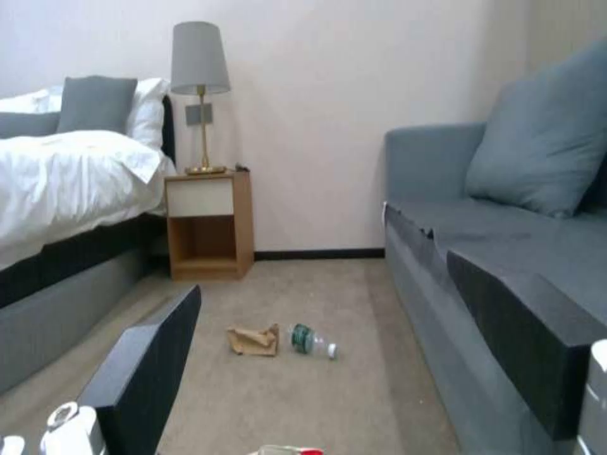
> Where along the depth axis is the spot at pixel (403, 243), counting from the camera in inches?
About 42.3 inches
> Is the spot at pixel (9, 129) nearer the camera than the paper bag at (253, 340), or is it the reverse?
The paper bag at (253, 340)
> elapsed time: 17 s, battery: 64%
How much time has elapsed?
The elapsed time is 17 seconds.
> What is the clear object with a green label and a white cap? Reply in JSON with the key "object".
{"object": "plastic bottle"}
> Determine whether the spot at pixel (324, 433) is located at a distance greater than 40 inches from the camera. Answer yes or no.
No
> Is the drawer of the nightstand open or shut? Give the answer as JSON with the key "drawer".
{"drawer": "shut"}
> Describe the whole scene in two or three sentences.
This is a bedroom with a bed with white bedding on the left, a grey sofa on the right, and a small wooden nightstand with a lamp against the back wall. Some litter lies on the beige floor between them, and dark gripper fingers reach in from both sides of the view.
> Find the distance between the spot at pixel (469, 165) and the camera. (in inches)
About 60.7 inches
